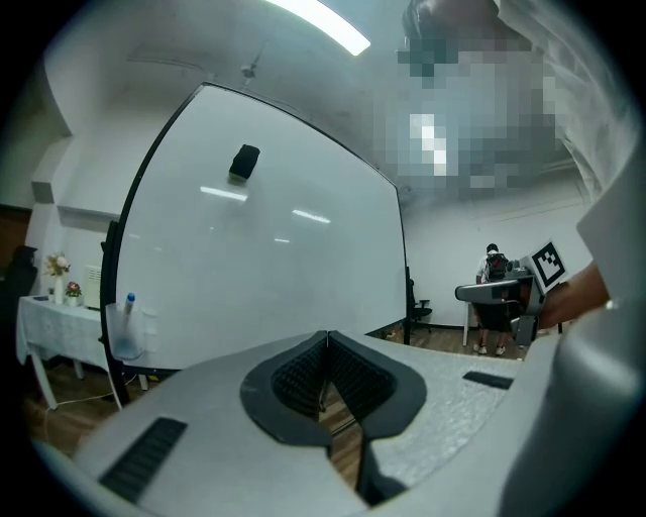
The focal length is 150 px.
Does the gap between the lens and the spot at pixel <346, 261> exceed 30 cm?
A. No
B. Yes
B. Yes
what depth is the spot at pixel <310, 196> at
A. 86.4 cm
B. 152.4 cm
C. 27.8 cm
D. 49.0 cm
D. 49.0 cm
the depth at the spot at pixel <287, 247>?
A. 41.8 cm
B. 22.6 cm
A. 41.8 cm
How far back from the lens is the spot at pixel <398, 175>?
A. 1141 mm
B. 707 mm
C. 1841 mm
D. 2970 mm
D. 2970 mm
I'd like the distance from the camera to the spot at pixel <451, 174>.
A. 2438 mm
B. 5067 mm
A. 2438 mm
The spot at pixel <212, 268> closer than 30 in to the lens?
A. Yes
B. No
A. Yes
